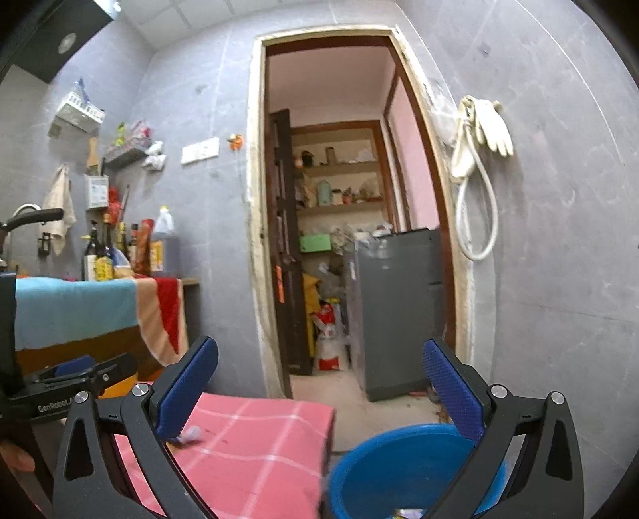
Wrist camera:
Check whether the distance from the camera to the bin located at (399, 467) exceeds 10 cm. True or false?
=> True.
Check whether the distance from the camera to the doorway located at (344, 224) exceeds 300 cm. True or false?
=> False.
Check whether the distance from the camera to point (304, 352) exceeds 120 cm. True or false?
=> True.
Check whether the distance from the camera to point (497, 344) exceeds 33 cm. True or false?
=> True.
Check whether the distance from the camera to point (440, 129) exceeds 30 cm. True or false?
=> True.
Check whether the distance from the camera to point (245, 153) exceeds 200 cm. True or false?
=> False.
